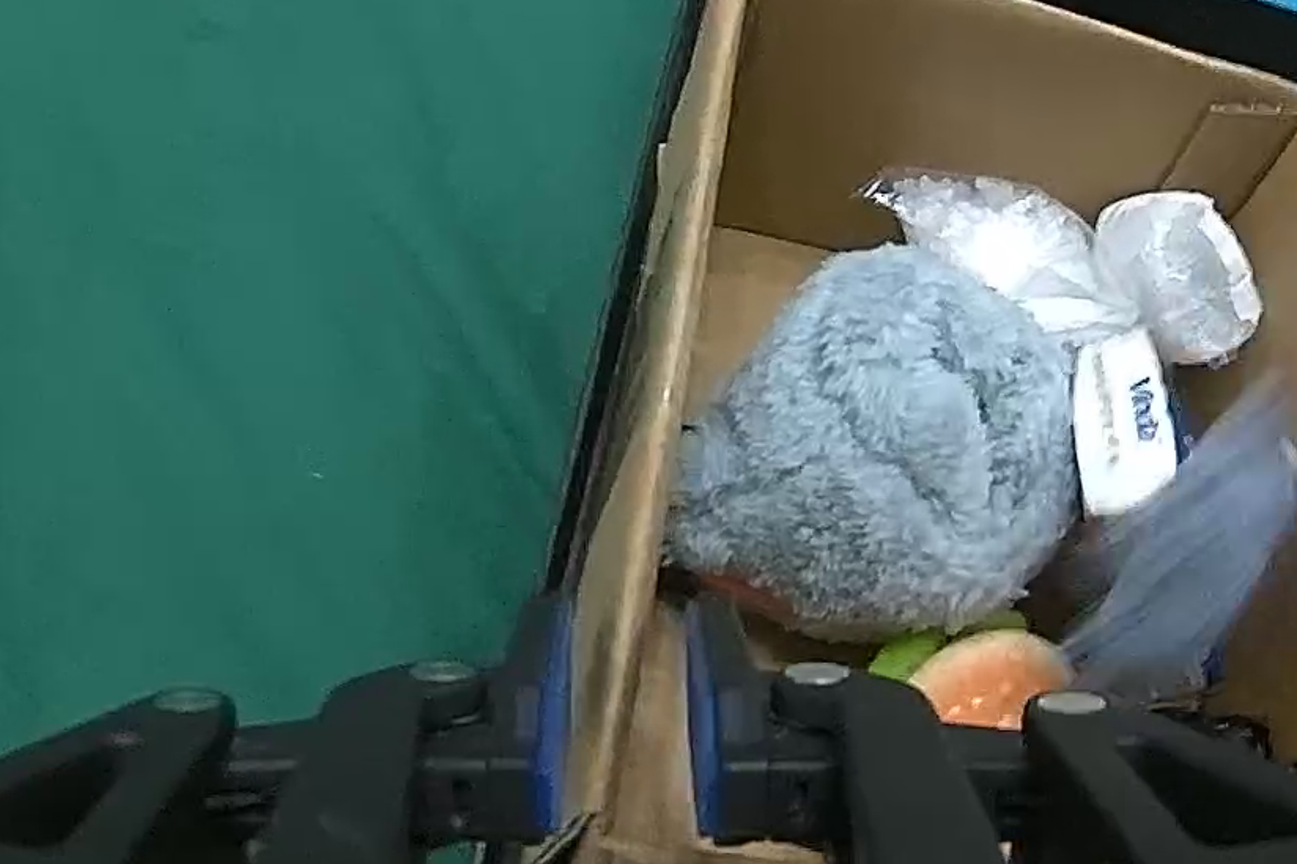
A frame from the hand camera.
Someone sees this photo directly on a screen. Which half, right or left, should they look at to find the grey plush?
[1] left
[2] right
[2]
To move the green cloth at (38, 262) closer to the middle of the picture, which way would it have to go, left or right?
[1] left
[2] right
[2]
